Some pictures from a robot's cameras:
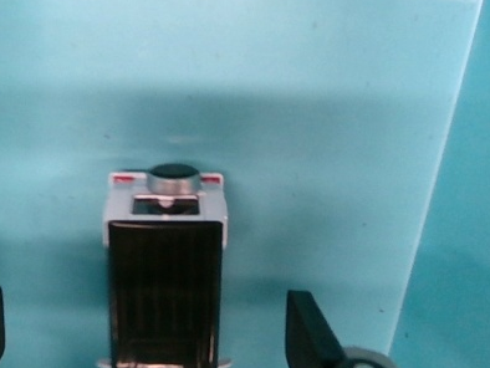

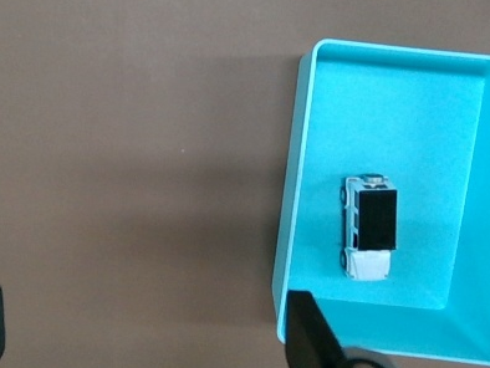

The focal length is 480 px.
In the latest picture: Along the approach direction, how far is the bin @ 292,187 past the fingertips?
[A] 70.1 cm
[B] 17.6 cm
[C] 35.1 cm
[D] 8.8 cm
C

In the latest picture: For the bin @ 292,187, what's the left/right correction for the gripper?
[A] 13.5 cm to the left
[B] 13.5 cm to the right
B

